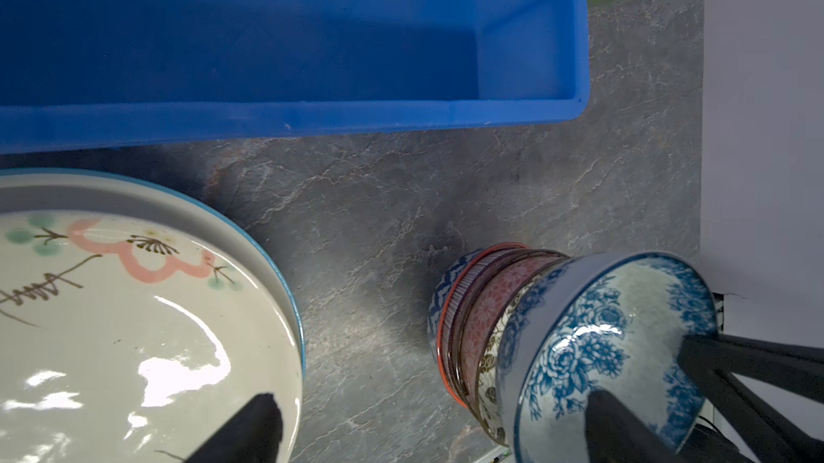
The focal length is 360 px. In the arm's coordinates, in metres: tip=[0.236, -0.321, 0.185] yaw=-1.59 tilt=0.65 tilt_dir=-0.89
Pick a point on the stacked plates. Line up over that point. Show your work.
Stacked plates: pixel (78, 339)
Where the gripper would land: (293, 278)
Offset right in the image: about -0.103 m
Offset up in the image: about -0.009 m
Image right, in the arm's axes = (cos(yaw), sin(yaw)) = (cos(-1.59), sin(-1.59)) = (-0.019, -1.000)
Image up, in the arm's axes = (-sin(yaw), cos(yaw)) = (1.000, -0.019)
Move = offset right * image right + offset up * image up = -0.103 * (-0.019, -1.000) + (-0.009) * (1.000, -0.019) = (-0.007, 0.103) m
Goal = tip + move = (0.236, -0.321) + (-0.007, 0.103) = (0.229, -0.218) m
Length of the move = sqrt((-0.007)^2 + 0.103^2) = 0.103 m
Lined up to begin with (within 0.02 m)? 0.103 >= 0.02, so no
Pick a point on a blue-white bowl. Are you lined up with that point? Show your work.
Blue-white bowl: pixel (596, 339)
Where the gripper would land: (293, 278)
Offset right in the image: about 0.139 m
Offset up in the image: about -0.024 m
Image right, in the arm's axes = (cos(yaw), sin(yaw)) = (cos(-1.59), sin(-1.59)) = (-0.019, -1.000)
Image up, in the arm's axes = (-sin(yaw), cos(yaw)) = (1.000, -0.019)
Move = offset right * image right + offset up * image up = 0.139 * (-0.019, -1.000) + (-0.024) * (1.000, -0.019) = (-0.027, -0.139) m
Goal = tip + move = (0.236, -0.321) + (-0.027, -0.139) = (0.209, -0.460) m
Length of the move = sqrt((-0.027)^2 + (-0.139)^2) = 0.142 m
Lined up (within 0.02 m)? 0.142 >= 0.02, so no
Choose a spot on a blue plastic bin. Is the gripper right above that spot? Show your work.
Blue plastic bin: pixel (241, 11)
Where the gripper would land: (293, 278)
Offset right in the image: about -0.028 m
Offset up in the image: about 0.155 m
Image right, in the arm's axes = (cos(yaw), sin(yaw)) = (cos(-1.59), sin(-1.59)) = (-0.019, -1.000)
Image up, in the arm's axes = (-sin(yaw), cos(yaw)) = (1.000, -0.019)
Move = offset right * image right + offset up * image up = -0.028 * (-0.019, -1.000) + 0.155 * (1.000, -0.019) = (0.156, 0.025) m
Goal = tip + move = (0.236, -0.321) + (0.156, 0.025) = (0.392, -0.296) m
Length of the move = sqrt(0.156^2 + 0.025^2) = 0.158 m
Lined up (within 0.02 m)? 0.158 >= 0.02, so no
